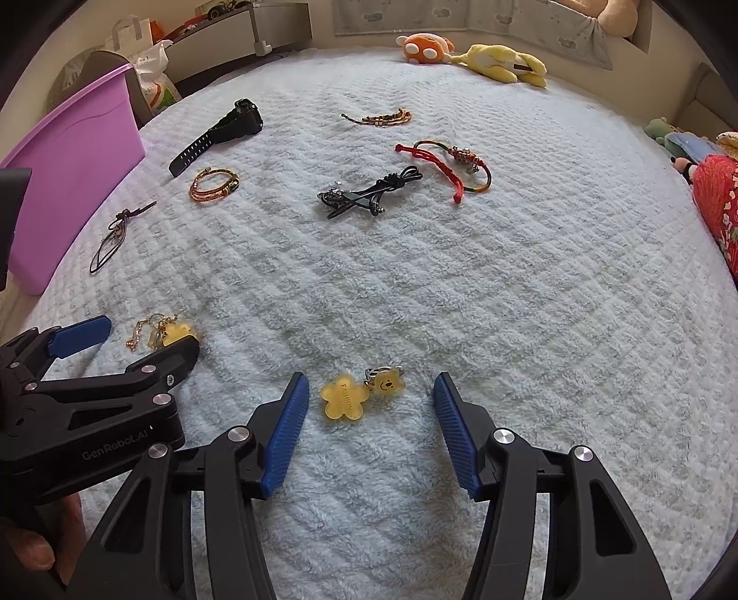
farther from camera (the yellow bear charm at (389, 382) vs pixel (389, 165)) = pixel (389, 165)
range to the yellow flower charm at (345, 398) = 0.116 metres
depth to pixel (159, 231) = 0.185 metres
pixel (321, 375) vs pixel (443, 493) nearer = pixel (443, 493)
